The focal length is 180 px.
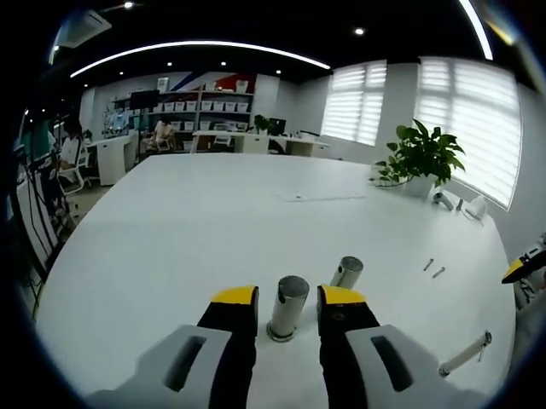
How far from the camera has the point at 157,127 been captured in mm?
2899

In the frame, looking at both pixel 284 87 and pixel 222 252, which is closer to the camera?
pixel 222 252

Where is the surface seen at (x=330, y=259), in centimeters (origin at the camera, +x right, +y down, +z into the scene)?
(6.1, 6.9, 22.9)

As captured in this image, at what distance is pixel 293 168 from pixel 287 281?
63.0 centimetres

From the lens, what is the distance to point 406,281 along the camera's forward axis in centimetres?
19.3

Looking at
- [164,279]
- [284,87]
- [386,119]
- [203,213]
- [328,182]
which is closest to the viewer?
[164,279]

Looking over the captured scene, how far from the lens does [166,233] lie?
0.22m

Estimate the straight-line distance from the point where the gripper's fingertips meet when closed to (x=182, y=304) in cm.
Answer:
10.5

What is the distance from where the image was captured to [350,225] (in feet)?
1.07

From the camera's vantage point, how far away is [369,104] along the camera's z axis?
2.61 metres

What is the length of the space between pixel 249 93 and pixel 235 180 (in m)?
4.93

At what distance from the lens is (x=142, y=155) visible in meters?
2.85

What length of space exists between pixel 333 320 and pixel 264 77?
5673 mm

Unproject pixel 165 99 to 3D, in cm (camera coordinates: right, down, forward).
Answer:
(-331.7, -301.1, 348.6)

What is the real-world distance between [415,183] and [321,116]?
389.1 cm

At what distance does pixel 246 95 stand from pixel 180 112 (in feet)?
6.16

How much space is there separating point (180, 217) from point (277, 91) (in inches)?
218.88

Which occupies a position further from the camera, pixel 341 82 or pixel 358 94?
pixel 341 82

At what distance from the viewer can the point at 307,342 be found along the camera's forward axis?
0.12m

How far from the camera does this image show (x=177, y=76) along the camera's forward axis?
3.53m

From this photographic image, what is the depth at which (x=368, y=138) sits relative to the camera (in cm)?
277.8

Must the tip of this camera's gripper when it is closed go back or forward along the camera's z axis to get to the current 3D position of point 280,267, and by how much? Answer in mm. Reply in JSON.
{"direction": "forward", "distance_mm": 87}

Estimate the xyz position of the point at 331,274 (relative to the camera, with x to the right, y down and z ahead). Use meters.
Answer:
(0.056, 0.080, 0.201)

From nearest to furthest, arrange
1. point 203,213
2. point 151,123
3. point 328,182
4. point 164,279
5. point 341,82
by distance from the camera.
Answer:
point 164,279
point 203,213
point 328,182
point 341,82
point 151,123

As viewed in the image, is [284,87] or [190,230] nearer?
[190,230]

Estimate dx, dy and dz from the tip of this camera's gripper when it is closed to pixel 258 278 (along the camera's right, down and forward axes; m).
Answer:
(-0.032, 0.018, 0.067)

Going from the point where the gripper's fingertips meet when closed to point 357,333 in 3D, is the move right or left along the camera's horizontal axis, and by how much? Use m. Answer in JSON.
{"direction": "right", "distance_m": 0.027}
